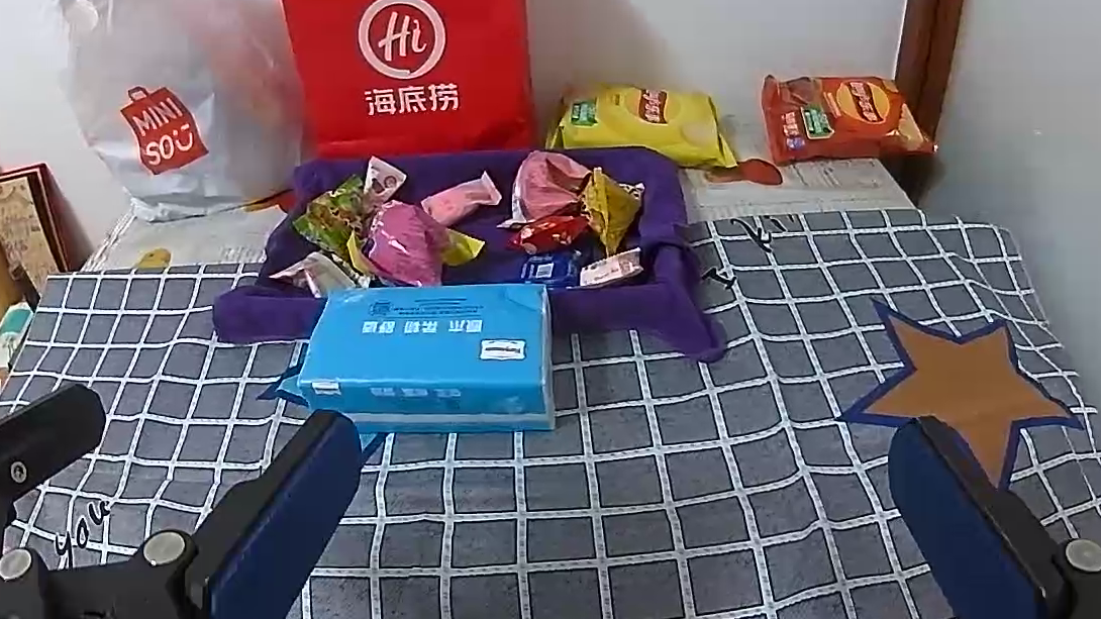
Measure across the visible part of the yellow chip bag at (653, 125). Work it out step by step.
True span ≈ 16.7 cm
Edge pixels: (561, 117), (722, 132)
Apparent span = √((722 - 561)² + (132 - 117)²) = 162 px
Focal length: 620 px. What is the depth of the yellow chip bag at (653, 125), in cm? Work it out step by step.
Distance = focal length × true span / apparent span = 620 × 16.7 / 162 = 63.9 cm
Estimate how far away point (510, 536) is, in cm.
31.4
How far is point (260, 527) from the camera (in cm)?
7.1
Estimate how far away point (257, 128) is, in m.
0.542
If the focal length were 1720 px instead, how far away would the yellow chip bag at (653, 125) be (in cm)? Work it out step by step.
Distance = focal length × true span / apparent span = 1720 × 16.7 / 162 = 177.3 cm
